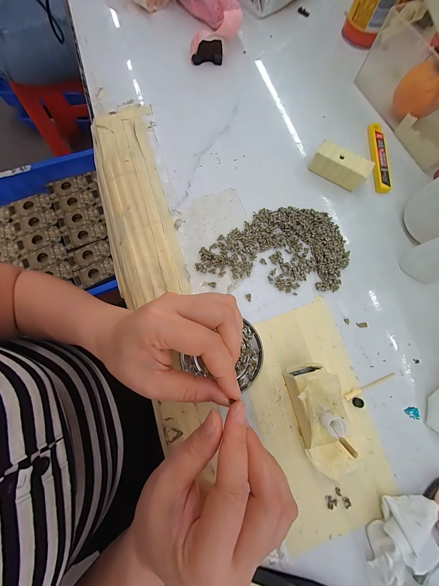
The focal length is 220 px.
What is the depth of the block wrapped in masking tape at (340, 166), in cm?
26.4
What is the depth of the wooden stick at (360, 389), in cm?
21.6
